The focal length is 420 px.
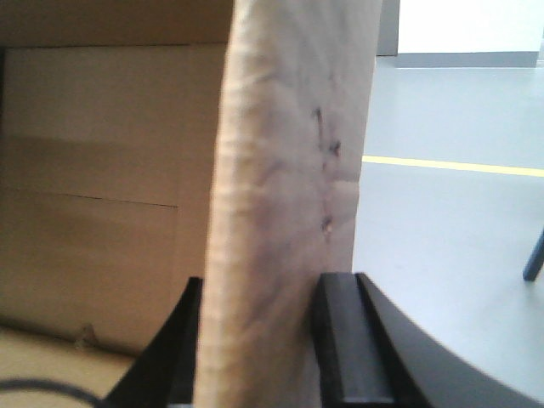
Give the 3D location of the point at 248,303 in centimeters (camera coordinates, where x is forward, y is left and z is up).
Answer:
(7.0, 0.4, -1.9)

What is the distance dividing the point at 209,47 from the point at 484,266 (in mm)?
1237

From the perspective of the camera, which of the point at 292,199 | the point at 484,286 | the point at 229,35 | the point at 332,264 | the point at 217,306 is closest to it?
the point at 217,306

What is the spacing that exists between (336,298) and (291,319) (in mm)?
14

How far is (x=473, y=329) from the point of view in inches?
48.44

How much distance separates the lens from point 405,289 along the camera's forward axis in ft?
4.741

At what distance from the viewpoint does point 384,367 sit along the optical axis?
0.079m

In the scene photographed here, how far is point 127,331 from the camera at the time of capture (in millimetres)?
357

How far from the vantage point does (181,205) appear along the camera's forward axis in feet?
1.139

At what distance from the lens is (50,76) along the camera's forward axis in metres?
0.385

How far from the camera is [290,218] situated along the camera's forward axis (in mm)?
88

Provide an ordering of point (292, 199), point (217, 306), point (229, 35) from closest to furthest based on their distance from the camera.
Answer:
point (217, 306)
point (292, 199)
point (229, 35)

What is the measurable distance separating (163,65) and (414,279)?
1309mm

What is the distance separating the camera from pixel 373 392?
0.240 feet

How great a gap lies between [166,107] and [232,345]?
0.308m

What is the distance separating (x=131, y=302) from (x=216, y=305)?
0.318 metres

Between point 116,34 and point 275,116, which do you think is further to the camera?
point 116,34

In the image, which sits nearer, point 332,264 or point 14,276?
point 332,264

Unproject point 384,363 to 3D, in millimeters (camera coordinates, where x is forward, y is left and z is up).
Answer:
(80, -21, -33)

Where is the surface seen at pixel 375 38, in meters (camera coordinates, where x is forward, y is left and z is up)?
(0.216, -0.052, 0.076)

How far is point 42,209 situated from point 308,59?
36.9 centimetres

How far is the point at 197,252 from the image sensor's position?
343 mm

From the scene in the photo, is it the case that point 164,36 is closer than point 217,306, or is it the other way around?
point 217,306
